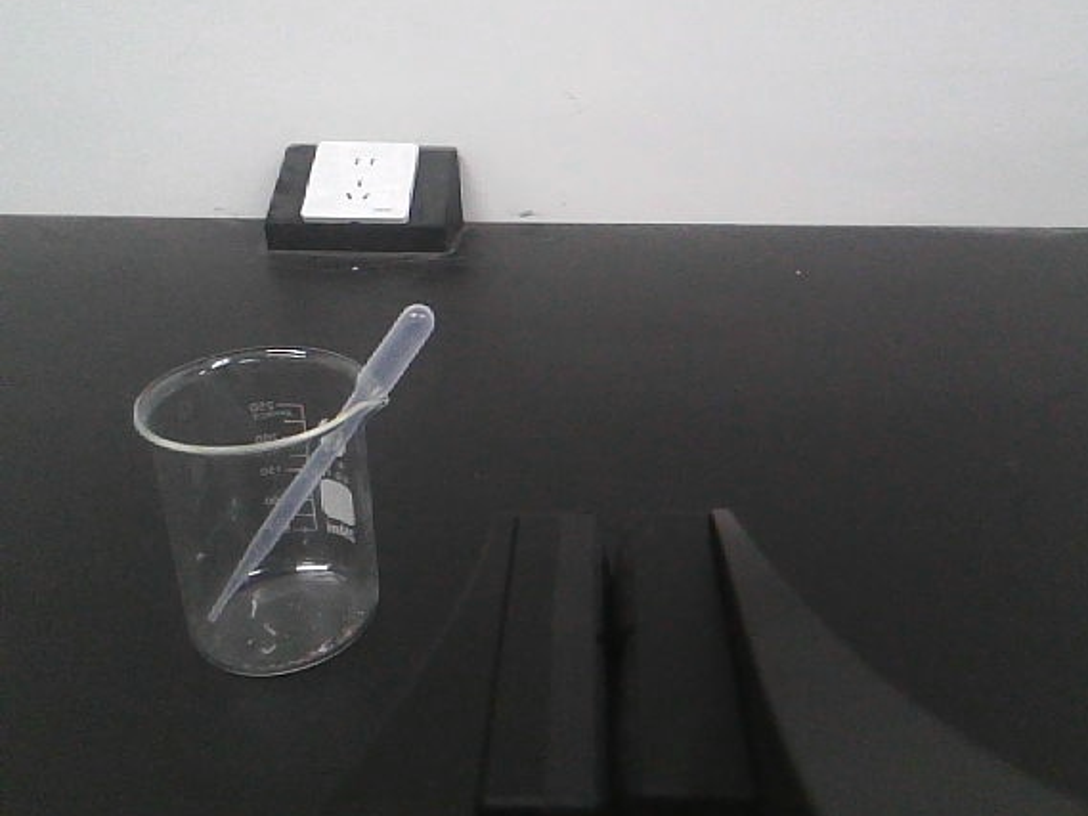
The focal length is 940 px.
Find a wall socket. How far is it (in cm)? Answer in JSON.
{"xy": [364, 180], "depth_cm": 77.7}
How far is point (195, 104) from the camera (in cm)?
80.0
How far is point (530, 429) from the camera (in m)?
0.492
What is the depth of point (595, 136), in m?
0.811
